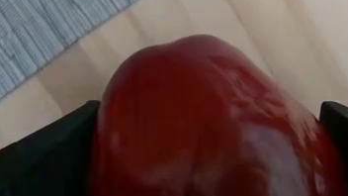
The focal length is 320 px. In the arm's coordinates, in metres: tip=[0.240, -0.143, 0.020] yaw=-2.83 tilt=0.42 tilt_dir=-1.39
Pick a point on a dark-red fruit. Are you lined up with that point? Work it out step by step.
Dark-red fruit: pixel (212, 136)
Where the gripper would land: (217, 112)
Error right in the image ≈ -0.006 m
Error up in the image ≈ -0.002 m
Image right, in the arm's axes = (cos(yaw), sin(yaw)) = (cos(-2.83), sin(-2.83)) = (-0.952, -0.307)
Image up, in the arm's axes = (-sin(yaw), cos(yaw)) = (0.307, -0.952)
Move = error right · image right + error up · image up = -0.006 · (-0.952, -0.307) + (-0.002) · (0.307, -0.952) = (0.005, 0.004) m
New position = tip + move = (0.240, -0.143) + (0.005, 0.004) = (0.245, -0.139) m
Length of the move = √(0.005² + 0.004²) = 0.006 m
Lined up (within 0.02 m)? 0.006 < 0.02, so yes
